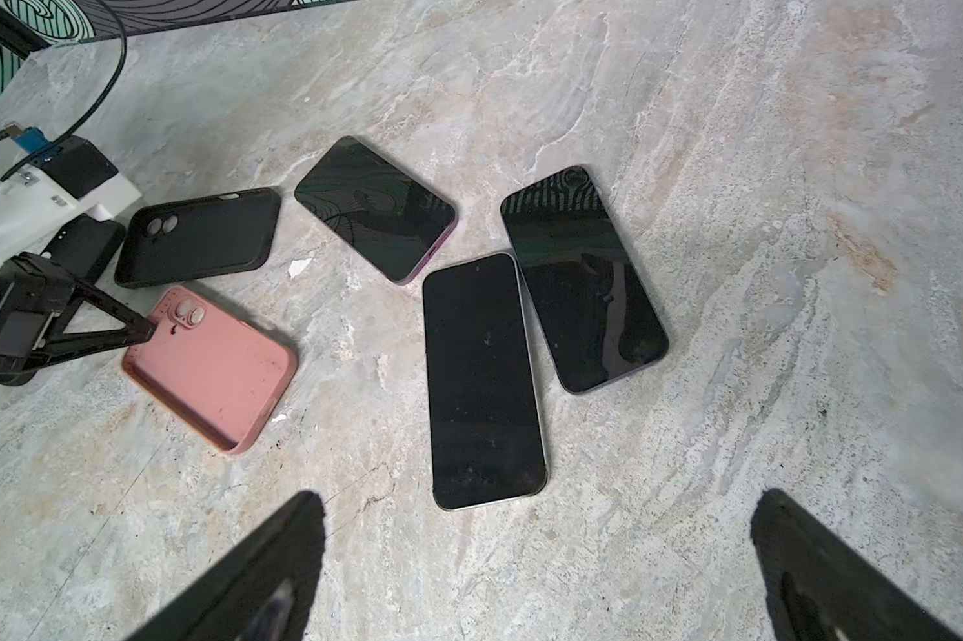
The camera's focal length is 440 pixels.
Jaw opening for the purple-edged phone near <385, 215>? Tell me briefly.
About 7.0 cm across.
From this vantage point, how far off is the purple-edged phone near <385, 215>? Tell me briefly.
Roughly 34.8 cm from the viewpoint.
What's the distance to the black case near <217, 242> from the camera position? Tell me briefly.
It's about 38.3 cm away.
